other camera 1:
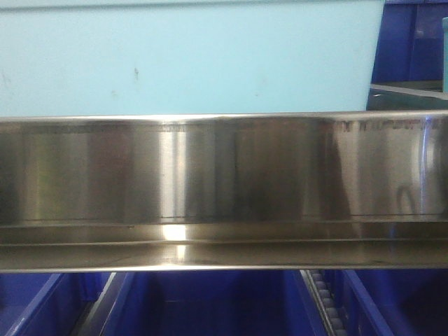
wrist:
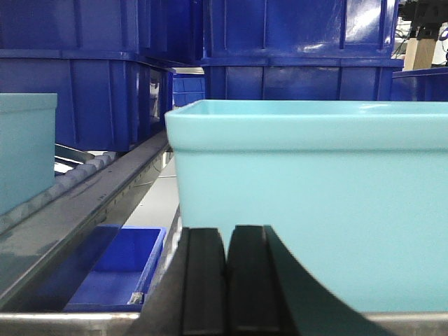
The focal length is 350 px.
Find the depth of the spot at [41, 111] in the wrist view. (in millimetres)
~374 mm.
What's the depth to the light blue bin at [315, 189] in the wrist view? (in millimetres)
~203 mm.
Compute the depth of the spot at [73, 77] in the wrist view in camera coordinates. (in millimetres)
~575 mm.
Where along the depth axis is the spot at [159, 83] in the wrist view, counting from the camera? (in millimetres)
~748 mm.
